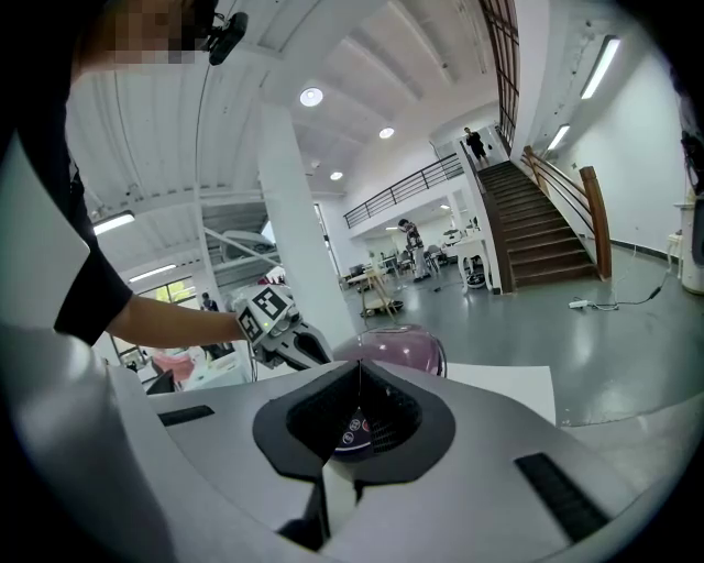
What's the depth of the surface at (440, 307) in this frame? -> The depth is 2150 mm.
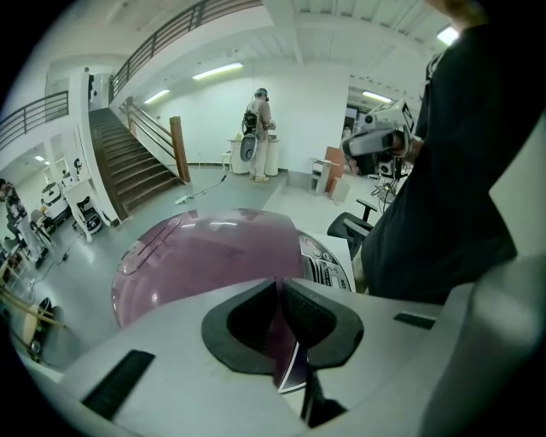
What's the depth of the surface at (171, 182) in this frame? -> The depth is 2026 mm.
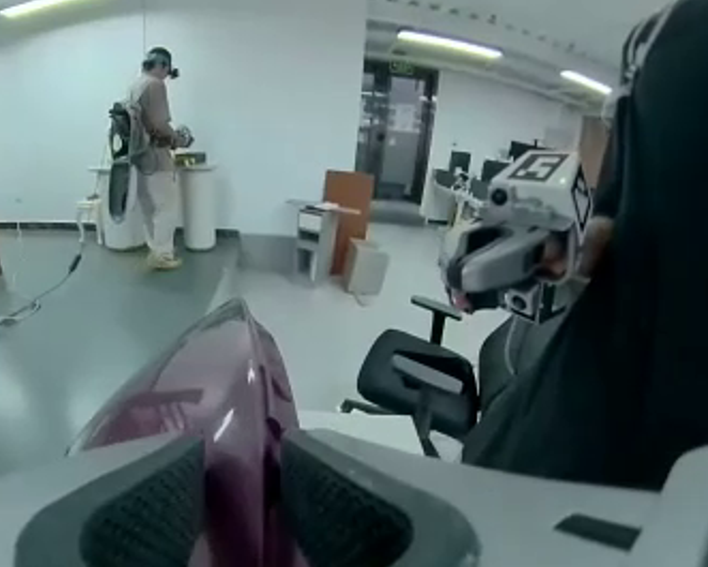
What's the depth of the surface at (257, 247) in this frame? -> The depth is 2978 mm.
